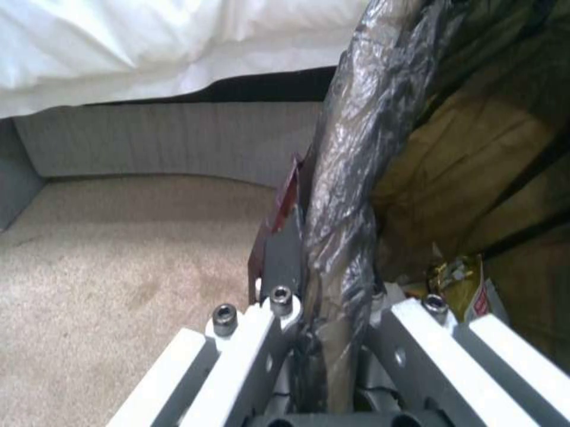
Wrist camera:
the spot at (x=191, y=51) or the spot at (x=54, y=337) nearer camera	spot at (x=191, y=51)
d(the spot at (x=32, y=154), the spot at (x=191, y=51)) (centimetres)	49.2
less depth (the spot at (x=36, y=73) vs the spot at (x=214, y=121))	spot at (x=36, y=73)
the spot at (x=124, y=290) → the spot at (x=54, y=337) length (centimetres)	10.7
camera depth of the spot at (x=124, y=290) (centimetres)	49.8
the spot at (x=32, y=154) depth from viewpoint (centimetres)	61.6
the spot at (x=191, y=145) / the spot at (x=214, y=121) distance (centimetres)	7.3
